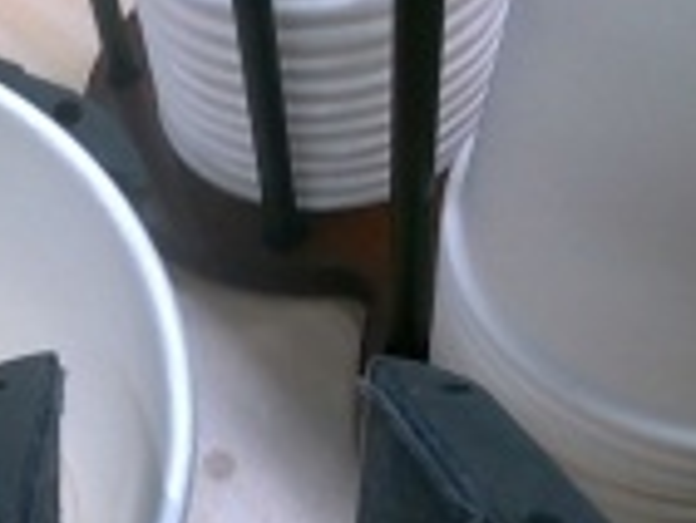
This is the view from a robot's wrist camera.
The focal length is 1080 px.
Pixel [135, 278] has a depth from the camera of 3.9 inches.
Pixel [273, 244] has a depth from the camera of 8.9 inches.
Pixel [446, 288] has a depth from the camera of 6.9 inches.
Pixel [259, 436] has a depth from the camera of 8.3 inches.
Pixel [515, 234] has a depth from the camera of 6.0 inches.
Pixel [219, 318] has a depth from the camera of 9.0 inches.
